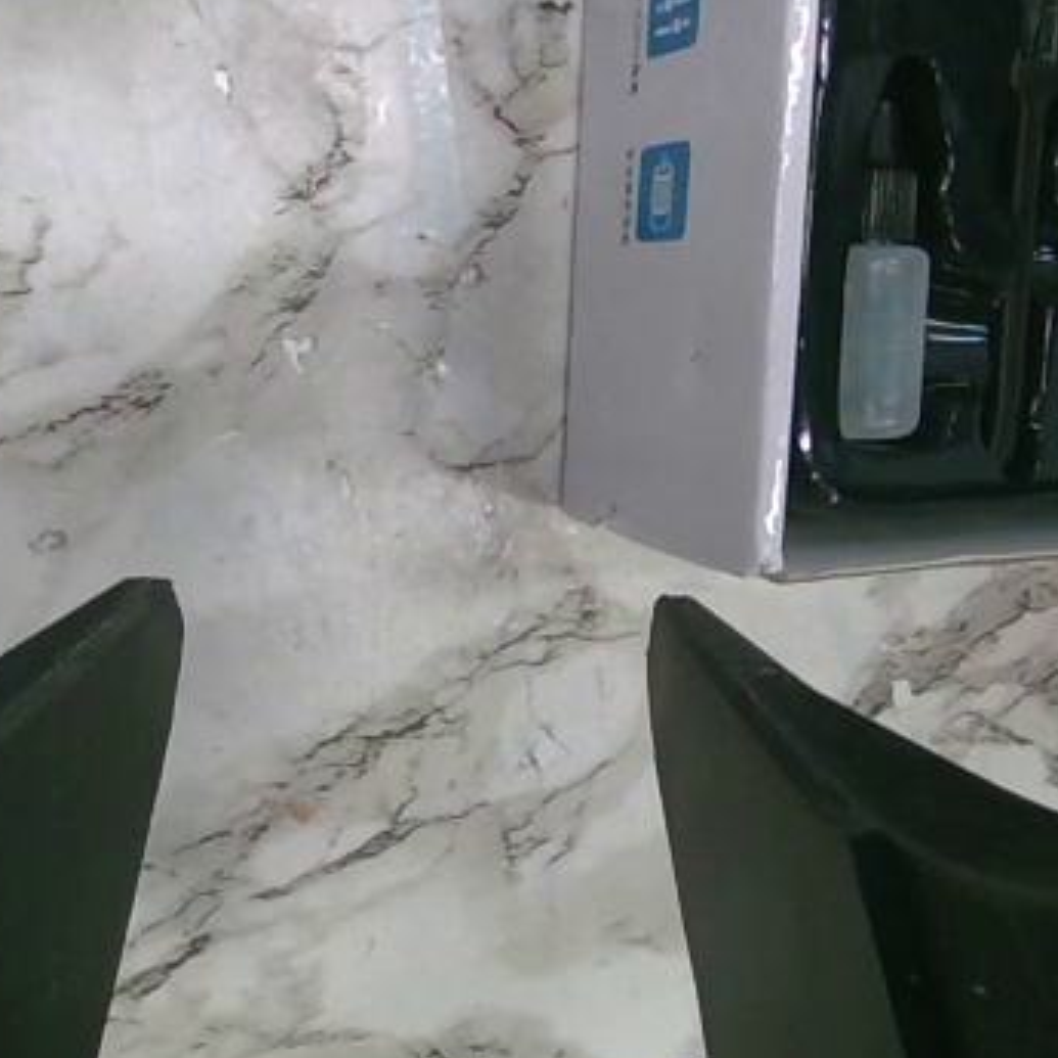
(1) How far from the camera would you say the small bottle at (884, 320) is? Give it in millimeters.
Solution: About 191 millimeters
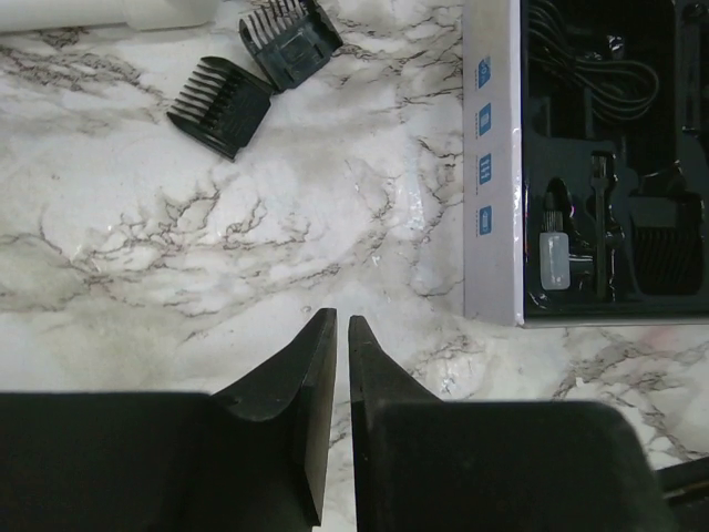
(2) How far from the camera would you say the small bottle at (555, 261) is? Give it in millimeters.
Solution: About 234 millimeters
